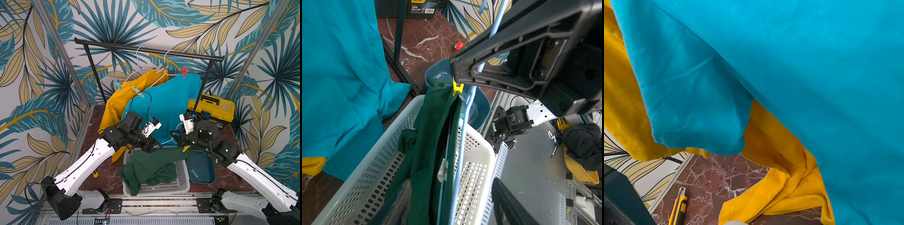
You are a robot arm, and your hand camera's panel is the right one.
[request] In this photo, does pixel (x=626, y=2) lie less than 40 centimetres from the point the shot was taken from? True or false?
[reply] true
[request] In this photo, does pixel (x=770, y=103) lie less than 20 centimetres from the point the shot was taken from? True or false?
[reply] false
[request] In this photo, does pixel (x=640, y=146) lie less than 20 centimetres from the point the shot was taken from? True or false?
[reply] false
[request] In this photo, does pixel (x=826, y=62) lie less than 10 centimetres from the point the shot was taken from? True or false?
[reply] false
[request] In this photo, does pixel (x=817, y=90) lie less than 16 centimetres from the point the shot was taken from? True or false?
[reply] false
[request] In this photo, does pixel (x=705, y=87) lie less than 13 centimetres from the point the shot was taken from? True or false?
[reply] false
